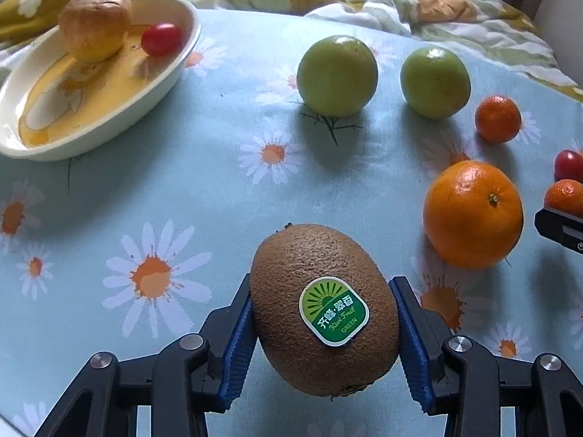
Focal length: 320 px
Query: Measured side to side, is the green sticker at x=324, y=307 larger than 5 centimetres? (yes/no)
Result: no
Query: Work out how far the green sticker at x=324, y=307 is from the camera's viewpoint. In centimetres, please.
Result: 9.0 centimetres
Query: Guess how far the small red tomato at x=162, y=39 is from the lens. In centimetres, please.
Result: 20.3 centimetres
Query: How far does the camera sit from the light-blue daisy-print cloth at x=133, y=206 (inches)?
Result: 6.4 inches
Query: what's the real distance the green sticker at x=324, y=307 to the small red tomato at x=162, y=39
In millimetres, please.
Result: 233 millimetres
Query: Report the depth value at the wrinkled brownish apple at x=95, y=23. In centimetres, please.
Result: 16.8 centimetres
